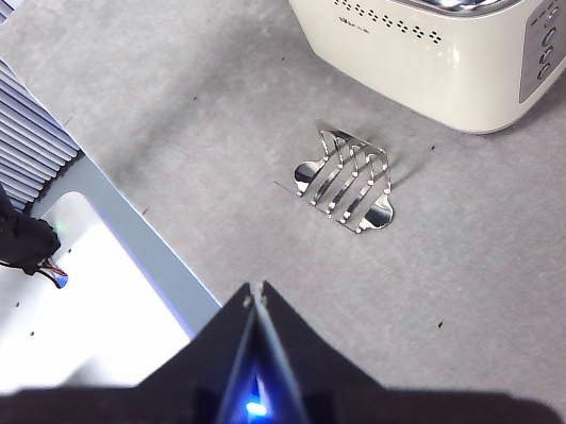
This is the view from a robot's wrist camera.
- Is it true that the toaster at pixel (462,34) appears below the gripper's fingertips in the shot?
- no
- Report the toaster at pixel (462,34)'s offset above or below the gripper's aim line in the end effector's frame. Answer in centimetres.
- up 6.1 centimetres
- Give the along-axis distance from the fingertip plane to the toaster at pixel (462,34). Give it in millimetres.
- around 228 millimetres
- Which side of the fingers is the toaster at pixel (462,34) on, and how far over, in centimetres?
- right 13.3 centimetres
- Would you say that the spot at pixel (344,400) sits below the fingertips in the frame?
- yes
